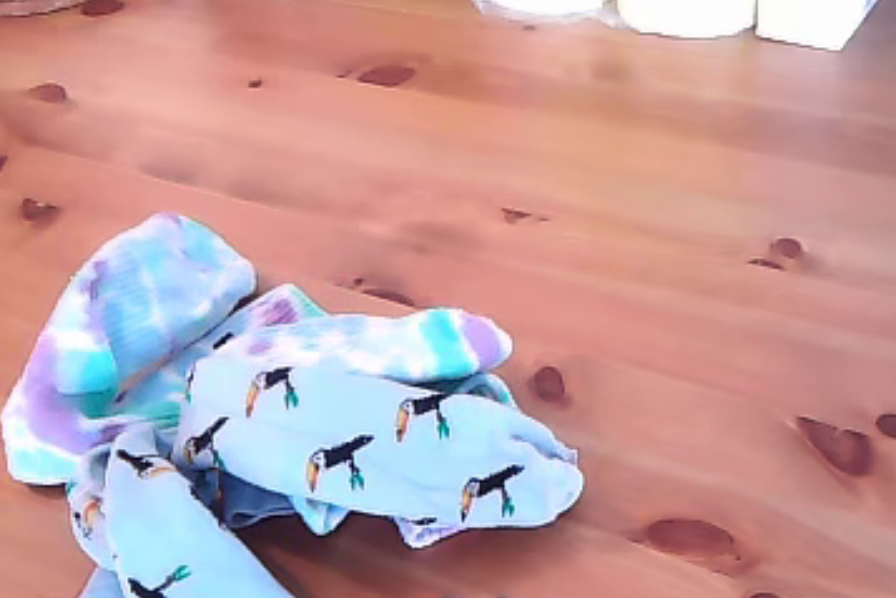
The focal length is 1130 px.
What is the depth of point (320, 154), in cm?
69.4
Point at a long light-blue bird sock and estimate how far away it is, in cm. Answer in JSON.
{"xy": [370, 443], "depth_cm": 43.5}
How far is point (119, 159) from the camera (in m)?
0.721
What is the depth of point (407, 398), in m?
0.443
